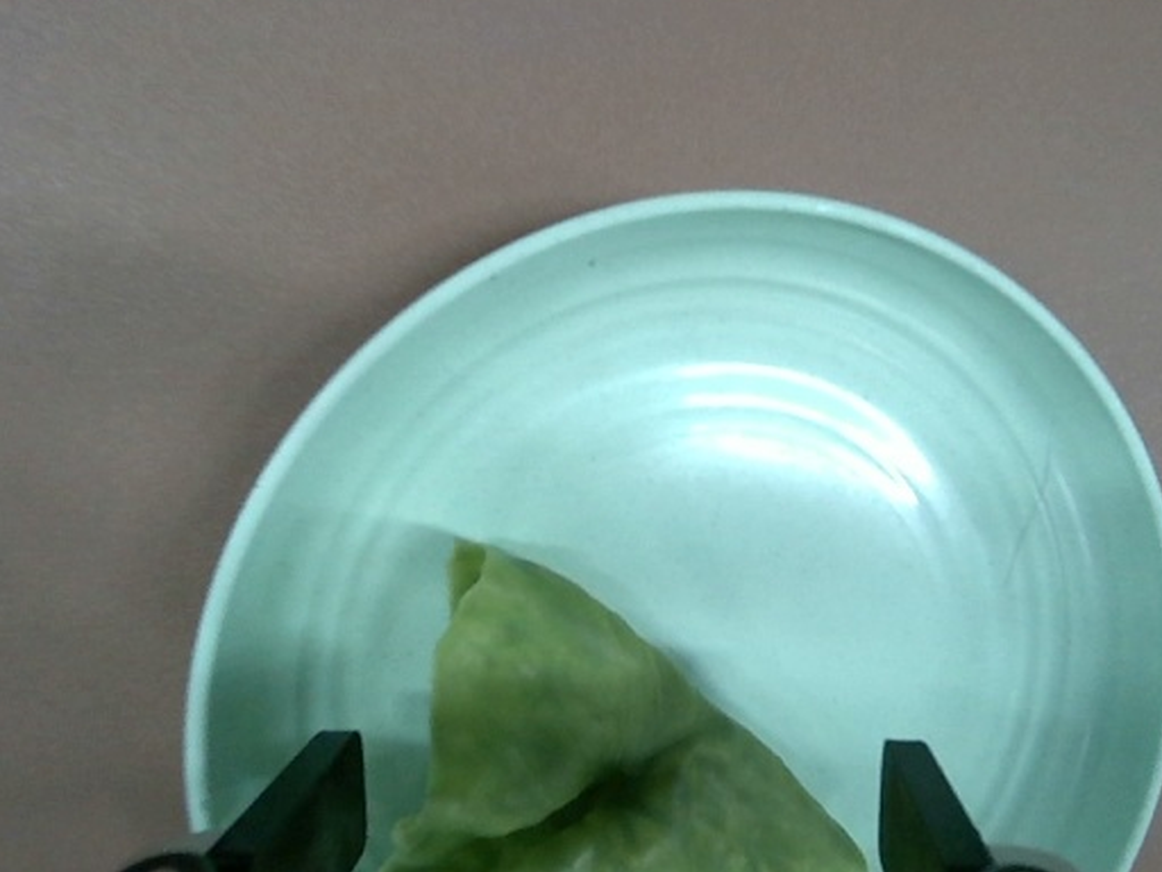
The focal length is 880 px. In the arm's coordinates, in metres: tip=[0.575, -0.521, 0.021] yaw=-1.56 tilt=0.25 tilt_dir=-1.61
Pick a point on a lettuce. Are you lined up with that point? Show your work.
Lettuce: at (607, 805)
Spot straight below the gripper: (623, 780)
Gap right in the picture: about -0.004 m
Gap up in the picture: about -0.002 m
Picture right, in the arm's axes = (cos(yaw), sin(yaw)) = (cos(-1.56), sin(-1.56)) = (0.011, -1.000)
Picture up, in the arm's axes = (-sin(yaw), cos(yaw)) = (1.000, 0.011)
Move = gap right * picture right + gap up * picture up = -0.004 * (0.011, -1.000) + (-0.002) * (1.000, 0.011) = (-0.002, 0.004) m
New position = tip + move = (0.575, -0.521) + (-0.002, 0.004) = (0.573, -0.517) m
Distance to move = sqrt((-0.002)^2 + 0.004^2) = 0.004 m
Lined up (within 0.02 m)? 0.004 < 0.02, so yes
